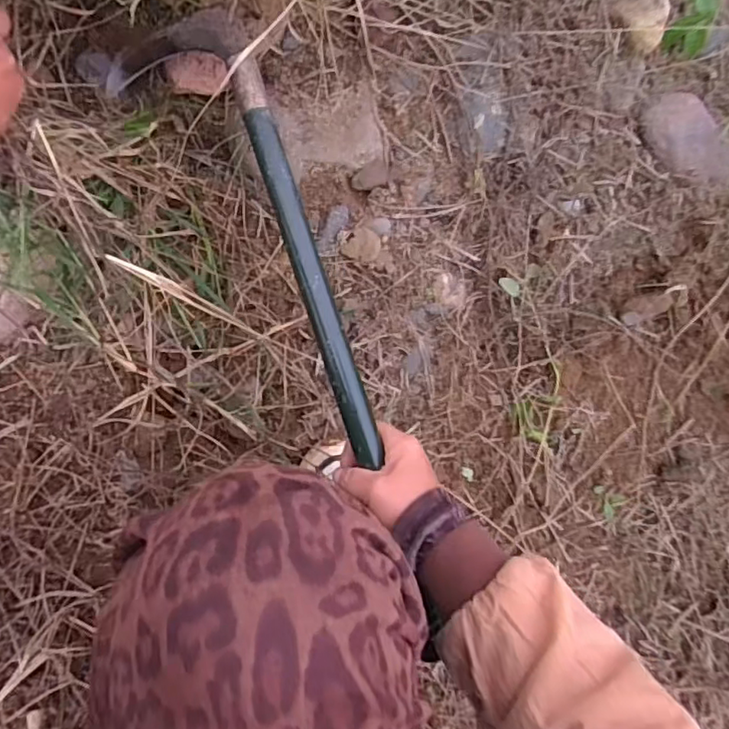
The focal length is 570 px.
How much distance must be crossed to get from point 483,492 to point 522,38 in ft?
1.60

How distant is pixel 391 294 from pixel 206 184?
0.721 ft

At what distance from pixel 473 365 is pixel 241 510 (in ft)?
1.45

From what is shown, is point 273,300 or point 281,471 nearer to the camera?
point 281,471

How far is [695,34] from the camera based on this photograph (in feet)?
2.05

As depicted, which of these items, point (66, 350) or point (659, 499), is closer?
point (66, 350)

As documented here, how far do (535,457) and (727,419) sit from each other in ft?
0.80

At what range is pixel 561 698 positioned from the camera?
35.5 cm

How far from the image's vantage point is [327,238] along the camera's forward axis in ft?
1.84

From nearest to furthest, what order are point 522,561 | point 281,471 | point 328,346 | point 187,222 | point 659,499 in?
1. point 281,471
2. point 522,561
3. point 328,346
4. point 187,222
5. point 659,499

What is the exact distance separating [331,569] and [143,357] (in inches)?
14.95

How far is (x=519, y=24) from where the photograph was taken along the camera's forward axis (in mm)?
580

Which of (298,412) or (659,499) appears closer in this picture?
(298,412)

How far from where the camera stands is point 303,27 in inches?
21.00

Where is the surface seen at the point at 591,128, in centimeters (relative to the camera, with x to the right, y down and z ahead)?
(24.9, -26.2, 62.4)

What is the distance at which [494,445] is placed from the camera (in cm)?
65.4

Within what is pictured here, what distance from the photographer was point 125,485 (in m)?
0.56

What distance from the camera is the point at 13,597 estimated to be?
1.780 feet

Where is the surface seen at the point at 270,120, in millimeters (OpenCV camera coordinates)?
(-77, -199, 441)

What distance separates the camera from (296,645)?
216 millimetres

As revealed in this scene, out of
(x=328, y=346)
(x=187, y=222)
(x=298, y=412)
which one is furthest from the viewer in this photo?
(x=298, y=412)

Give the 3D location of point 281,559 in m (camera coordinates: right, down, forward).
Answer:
(-0.032, 0.074, 0.226)

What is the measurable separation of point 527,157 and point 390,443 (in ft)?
1.14
